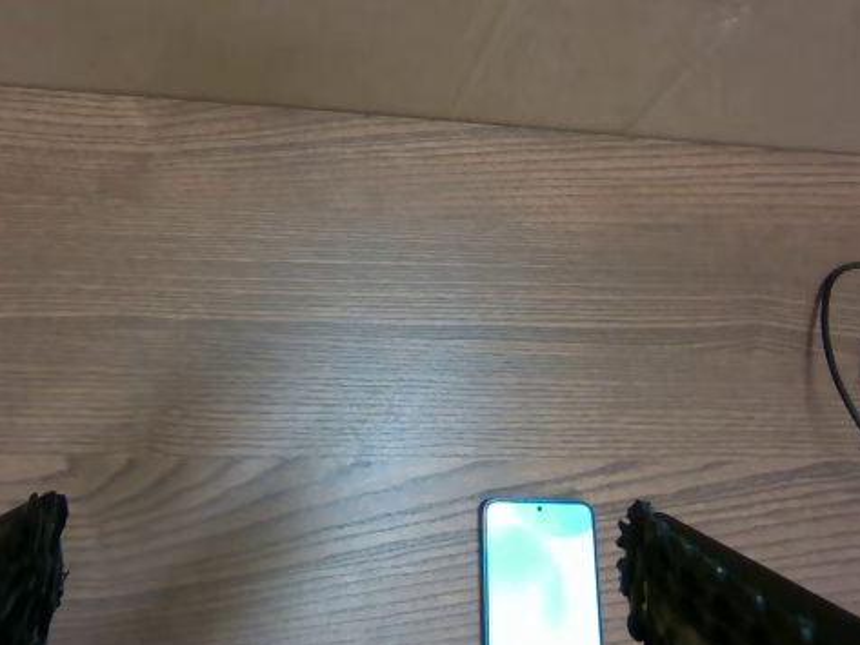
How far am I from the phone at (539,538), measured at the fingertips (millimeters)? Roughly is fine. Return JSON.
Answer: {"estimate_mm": 324}
